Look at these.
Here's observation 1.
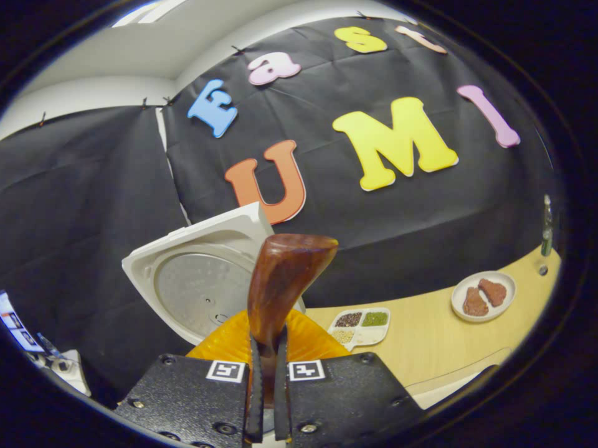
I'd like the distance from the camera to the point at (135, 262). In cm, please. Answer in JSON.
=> {"answer_cm": 17.9}
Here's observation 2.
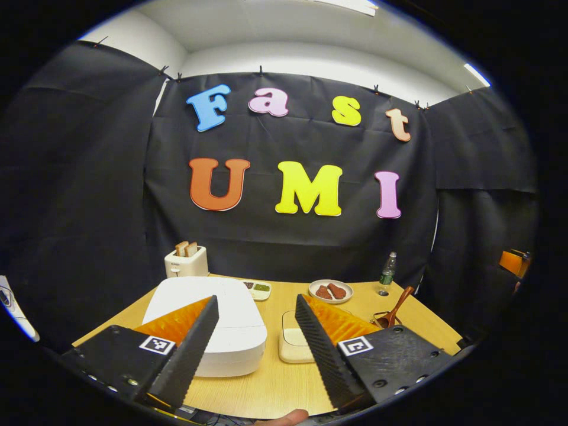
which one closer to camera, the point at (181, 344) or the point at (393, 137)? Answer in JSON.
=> {"answer": "point at (181, 344)"}
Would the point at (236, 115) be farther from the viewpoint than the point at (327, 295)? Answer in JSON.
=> {"answer": true}
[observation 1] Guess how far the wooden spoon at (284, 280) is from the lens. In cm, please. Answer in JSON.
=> {"answer_cm": 7.6}
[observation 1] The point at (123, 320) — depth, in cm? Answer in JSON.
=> {"answer_cm": 48.0}
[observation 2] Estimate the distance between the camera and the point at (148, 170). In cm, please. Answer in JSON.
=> {"answer_cm": 76.3}
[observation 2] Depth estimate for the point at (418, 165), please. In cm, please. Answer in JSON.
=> {"answer_cm": 89.0}
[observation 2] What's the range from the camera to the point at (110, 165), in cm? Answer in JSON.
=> {"answer_cm": 53.9}
